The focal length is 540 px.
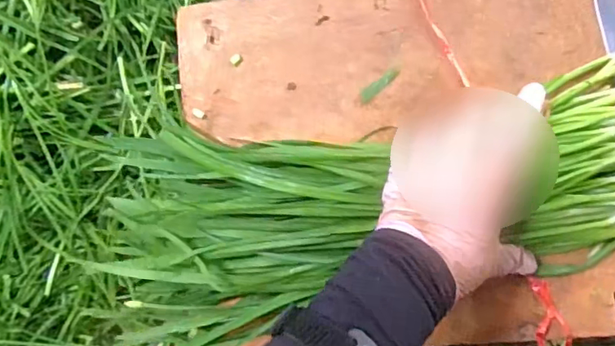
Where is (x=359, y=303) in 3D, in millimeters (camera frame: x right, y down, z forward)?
(31, 73, 293)

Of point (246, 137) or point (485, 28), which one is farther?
point (246, 137)

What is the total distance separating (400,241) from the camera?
318mm

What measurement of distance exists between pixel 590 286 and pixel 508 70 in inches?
7.03

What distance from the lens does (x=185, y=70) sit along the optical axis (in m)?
0.49

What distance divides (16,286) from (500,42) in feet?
2.20

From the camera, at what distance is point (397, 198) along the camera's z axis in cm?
34.9

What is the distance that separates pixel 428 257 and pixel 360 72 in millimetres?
190

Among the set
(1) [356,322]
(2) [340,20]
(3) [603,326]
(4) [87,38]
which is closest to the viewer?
(1) [356,322]

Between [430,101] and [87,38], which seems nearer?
[430,101]

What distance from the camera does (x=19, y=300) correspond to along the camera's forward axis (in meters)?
0.76

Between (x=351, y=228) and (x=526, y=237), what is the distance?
0.418ft

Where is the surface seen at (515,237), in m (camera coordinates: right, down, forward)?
(0.147, 0.045, 0.353)

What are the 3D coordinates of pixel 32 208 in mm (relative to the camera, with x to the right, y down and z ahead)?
(-344, 49, 760)

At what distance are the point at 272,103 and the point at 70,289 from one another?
48.0cm

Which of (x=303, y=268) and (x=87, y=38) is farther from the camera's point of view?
(x=87, y=38)

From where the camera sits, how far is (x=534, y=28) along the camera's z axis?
399 millimetres

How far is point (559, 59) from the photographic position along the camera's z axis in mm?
392

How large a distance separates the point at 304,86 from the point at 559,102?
206 millimetres

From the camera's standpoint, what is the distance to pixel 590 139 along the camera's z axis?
1.115 ft

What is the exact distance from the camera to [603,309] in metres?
0.37

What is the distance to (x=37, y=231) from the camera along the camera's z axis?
764mm

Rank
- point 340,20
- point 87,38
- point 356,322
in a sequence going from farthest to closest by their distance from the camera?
point 87,38
point 340,20
point 356,322
